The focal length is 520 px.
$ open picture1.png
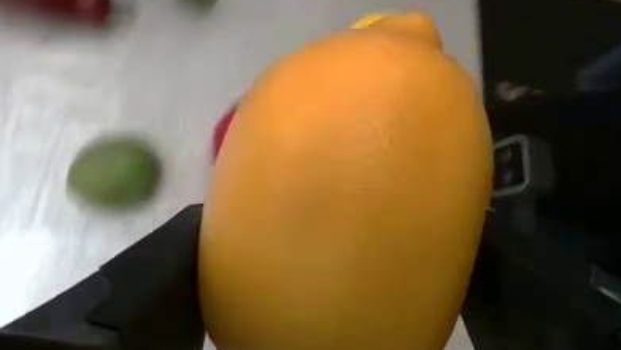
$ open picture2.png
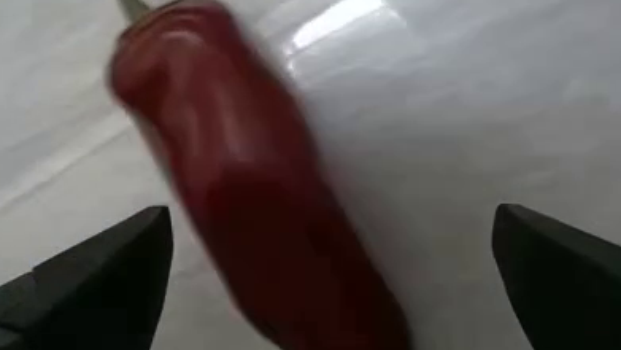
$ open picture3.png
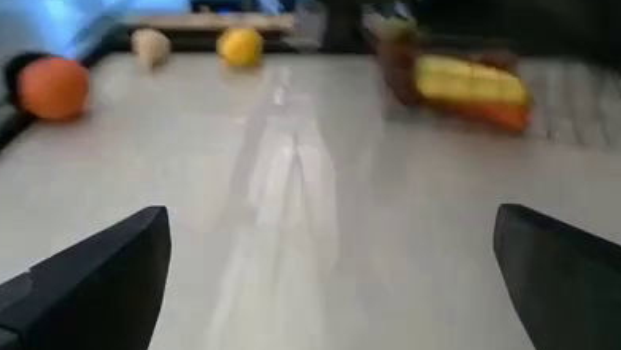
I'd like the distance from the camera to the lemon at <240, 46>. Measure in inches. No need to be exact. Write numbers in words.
twenty-seven inches

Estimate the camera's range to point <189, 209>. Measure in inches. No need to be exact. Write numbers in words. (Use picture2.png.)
five inches

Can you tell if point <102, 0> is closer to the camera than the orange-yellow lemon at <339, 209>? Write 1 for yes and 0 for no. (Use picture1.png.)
0

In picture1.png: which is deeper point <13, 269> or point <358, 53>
point <13, 269>

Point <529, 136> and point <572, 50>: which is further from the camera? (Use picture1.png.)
point <572, 50>

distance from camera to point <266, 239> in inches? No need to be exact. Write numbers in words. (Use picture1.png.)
three inches

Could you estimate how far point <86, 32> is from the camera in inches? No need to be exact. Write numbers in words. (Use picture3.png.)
one hundred twenty-three inches

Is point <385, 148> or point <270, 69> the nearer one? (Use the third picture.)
point <385, 148>

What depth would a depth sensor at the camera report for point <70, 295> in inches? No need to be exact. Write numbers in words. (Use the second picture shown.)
three inches

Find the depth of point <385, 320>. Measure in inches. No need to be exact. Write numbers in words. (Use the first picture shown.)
three inches

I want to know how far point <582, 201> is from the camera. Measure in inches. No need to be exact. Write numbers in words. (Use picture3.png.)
eighteen inches

